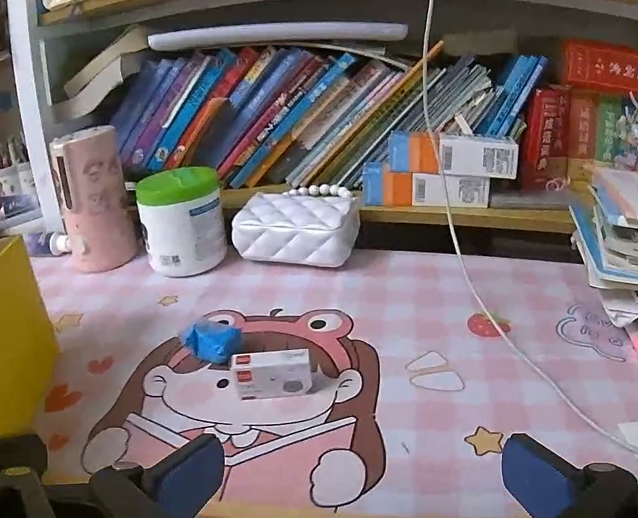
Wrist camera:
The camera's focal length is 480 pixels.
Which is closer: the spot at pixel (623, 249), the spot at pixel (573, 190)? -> spot at pixel (623, 249)
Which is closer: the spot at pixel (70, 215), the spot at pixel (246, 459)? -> spot at pixel (246, 459)
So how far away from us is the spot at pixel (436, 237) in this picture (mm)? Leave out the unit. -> 577
